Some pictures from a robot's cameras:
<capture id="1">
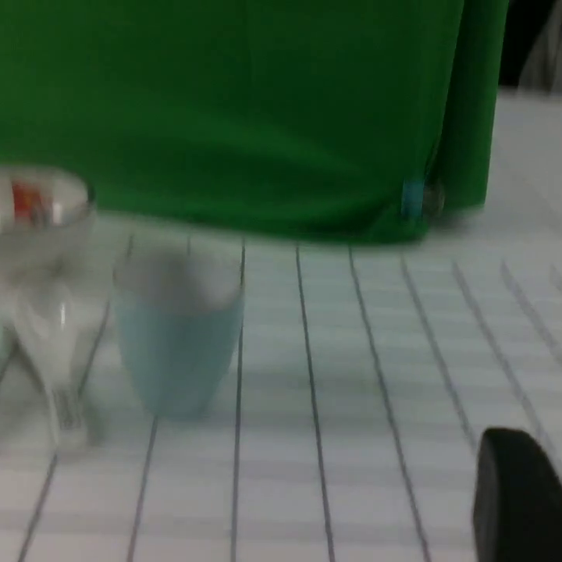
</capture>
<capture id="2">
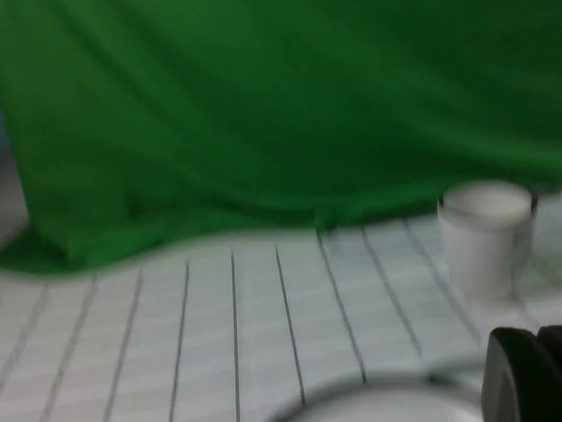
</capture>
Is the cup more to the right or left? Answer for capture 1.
left

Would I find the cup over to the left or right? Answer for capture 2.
right

